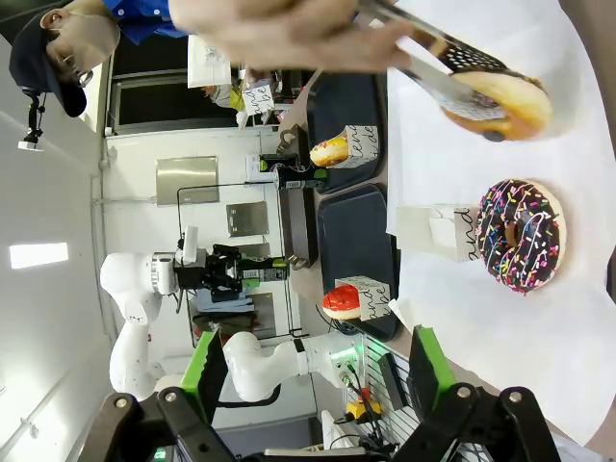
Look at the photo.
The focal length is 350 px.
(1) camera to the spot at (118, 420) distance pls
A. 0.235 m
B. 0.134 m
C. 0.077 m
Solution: C.
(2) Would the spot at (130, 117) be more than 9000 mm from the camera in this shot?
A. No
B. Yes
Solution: A.
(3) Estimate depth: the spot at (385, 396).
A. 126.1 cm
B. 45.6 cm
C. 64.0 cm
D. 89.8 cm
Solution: D.
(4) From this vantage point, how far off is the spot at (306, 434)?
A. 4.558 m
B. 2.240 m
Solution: A.
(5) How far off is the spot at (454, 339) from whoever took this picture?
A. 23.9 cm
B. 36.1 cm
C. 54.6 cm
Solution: B.
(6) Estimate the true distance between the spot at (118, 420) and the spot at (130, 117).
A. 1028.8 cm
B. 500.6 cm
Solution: B.
